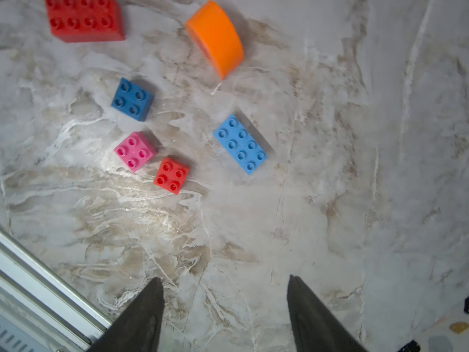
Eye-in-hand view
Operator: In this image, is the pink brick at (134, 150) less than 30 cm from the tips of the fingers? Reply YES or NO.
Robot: YES.
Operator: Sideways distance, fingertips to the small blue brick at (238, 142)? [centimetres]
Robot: Right: 1.1 cm.
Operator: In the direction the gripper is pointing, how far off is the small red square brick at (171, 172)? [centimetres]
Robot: 14.4 cm.
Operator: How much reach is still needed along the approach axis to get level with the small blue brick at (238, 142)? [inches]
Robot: 6.2 in.
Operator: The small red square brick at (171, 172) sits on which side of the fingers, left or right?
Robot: Left.
